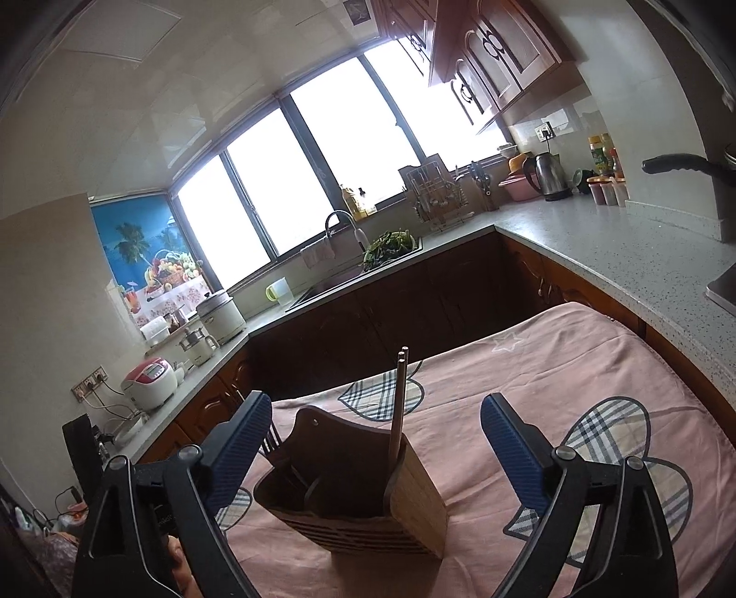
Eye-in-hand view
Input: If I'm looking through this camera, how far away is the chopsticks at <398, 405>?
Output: around 18.5 centimeters
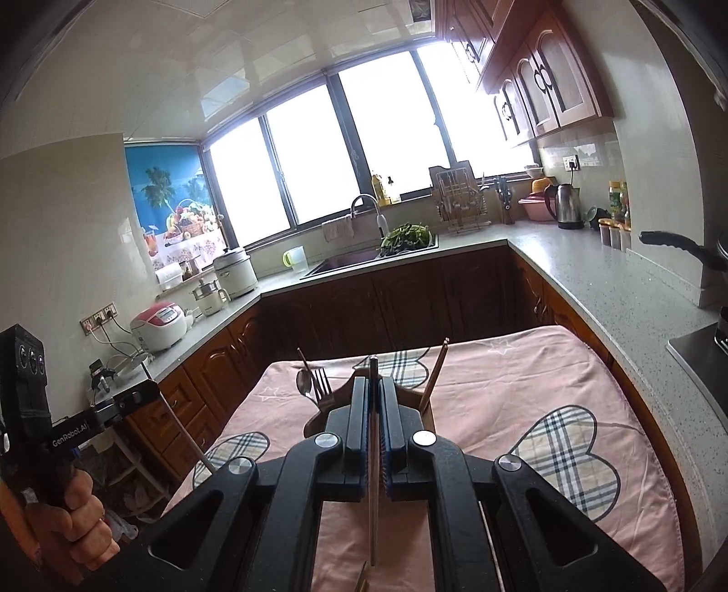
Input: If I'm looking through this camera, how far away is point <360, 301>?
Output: around 151.9 centimeters
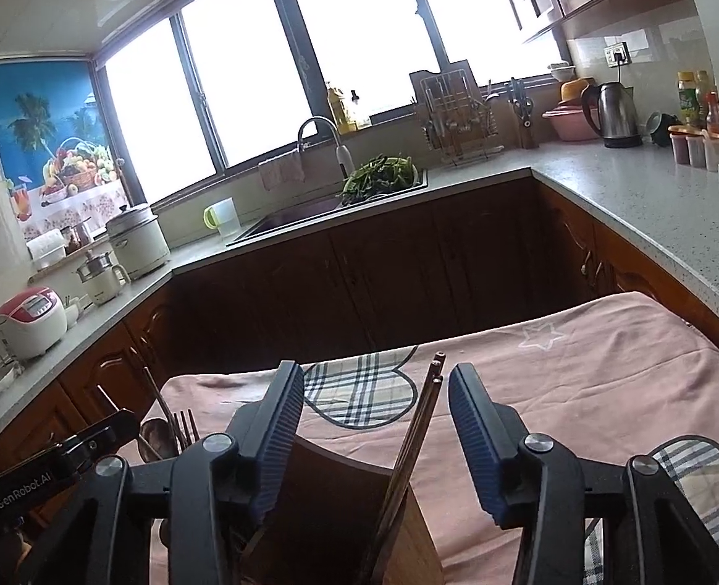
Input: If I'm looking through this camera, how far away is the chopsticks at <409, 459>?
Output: around 15.1 centimeters
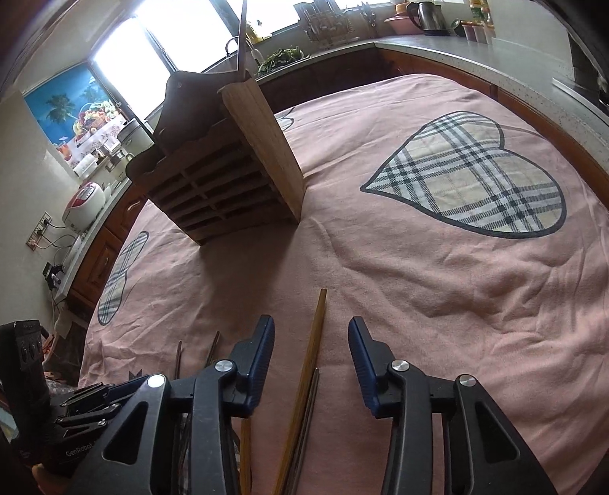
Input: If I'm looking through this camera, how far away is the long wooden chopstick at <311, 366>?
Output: around 13.4 centimeters
